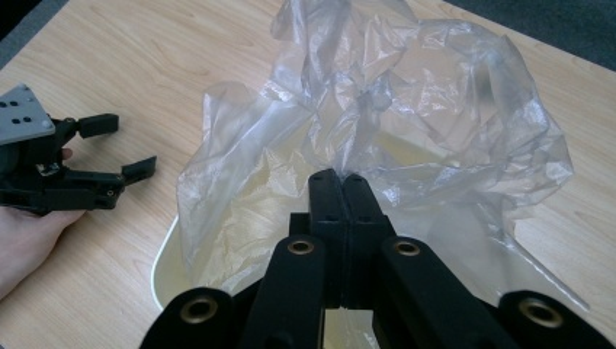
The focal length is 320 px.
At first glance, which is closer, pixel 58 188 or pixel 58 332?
pixel 58 188

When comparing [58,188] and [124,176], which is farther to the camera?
[124,176]

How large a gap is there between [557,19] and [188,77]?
1320 millimetres

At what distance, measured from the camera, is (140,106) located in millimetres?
387

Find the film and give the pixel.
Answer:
(339,143)

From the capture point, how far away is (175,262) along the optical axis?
1.077 feet

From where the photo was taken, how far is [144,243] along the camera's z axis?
0.336 metres

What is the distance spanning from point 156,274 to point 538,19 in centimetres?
140.8

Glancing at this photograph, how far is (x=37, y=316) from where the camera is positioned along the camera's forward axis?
32.2cm

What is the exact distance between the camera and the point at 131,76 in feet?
1.314

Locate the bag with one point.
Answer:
[436,109]

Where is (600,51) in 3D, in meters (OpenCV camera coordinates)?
(0.991, -0.414, 1.063)

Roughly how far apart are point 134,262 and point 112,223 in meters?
0.052

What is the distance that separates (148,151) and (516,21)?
1.298 m

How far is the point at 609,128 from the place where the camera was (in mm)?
335

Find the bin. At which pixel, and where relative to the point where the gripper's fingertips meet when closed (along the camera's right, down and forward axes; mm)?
(163, 268), offset (-159, 91, 215)

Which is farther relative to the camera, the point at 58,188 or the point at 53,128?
the point at 58,188

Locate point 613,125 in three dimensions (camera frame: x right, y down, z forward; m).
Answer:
(0.328, -0.052, 0.336)

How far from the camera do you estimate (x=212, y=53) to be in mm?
400

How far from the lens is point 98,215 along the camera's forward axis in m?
0.347
